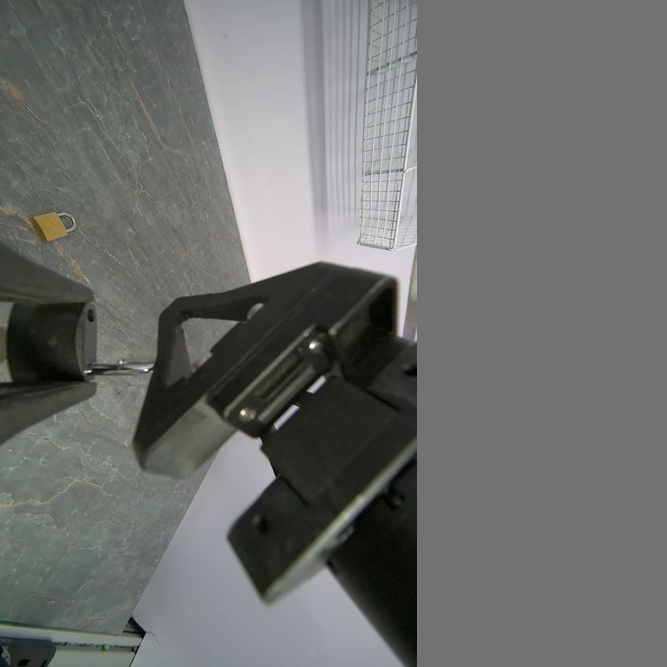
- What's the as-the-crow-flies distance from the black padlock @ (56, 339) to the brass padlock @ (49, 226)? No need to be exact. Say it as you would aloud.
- ten inches
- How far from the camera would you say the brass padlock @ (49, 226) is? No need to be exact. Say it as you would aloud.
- ten inches
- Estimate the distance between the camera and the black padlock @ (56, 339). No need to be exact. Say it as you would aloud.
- three inches
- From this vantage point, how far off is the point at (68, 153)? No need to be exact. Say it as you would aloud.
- eleven inches
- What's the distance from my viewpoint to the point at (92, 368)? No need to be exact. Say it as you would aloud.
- four inches
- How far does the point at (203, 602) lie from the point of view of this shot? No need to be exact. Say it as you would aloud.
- seventeen inches
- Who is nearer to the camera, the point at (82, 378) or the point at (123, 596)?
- the point at (82, 378)
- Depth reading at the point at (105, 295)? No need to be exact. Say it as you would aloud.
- thirteen inches
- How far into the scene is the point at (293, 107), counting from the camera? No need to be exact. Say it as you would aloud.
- seventeen inches
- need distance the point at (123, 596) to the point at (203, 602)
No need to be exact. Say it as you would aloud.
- six inches
